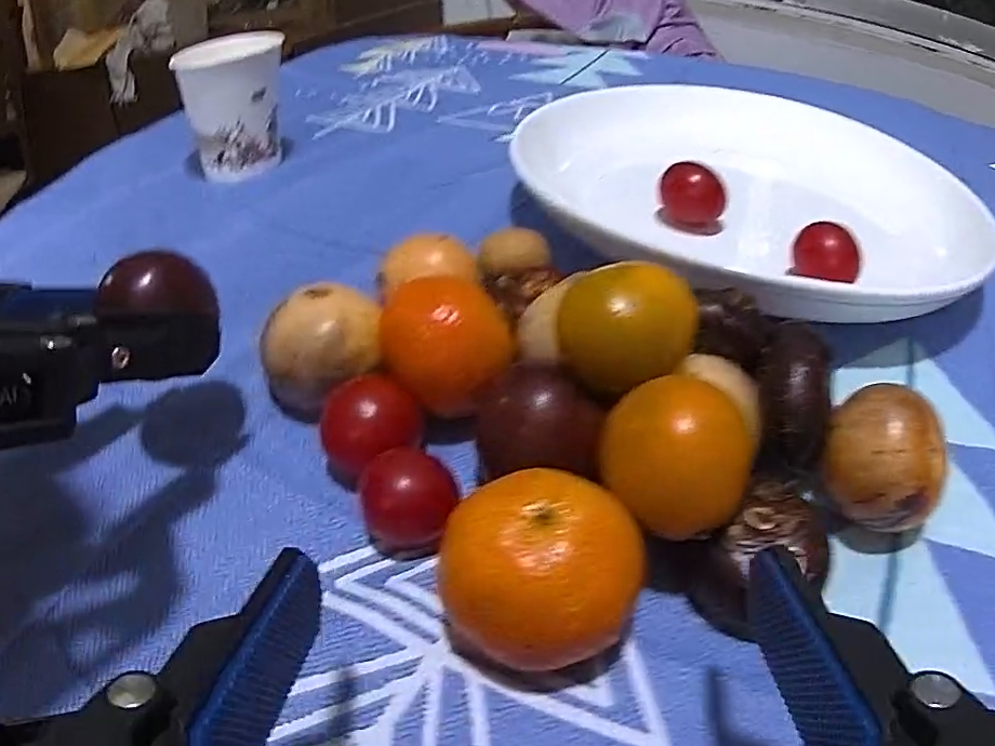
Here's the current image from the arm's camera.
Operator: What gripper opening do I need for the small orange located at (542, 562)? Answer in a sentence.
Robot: It measures about 4.4 cm.
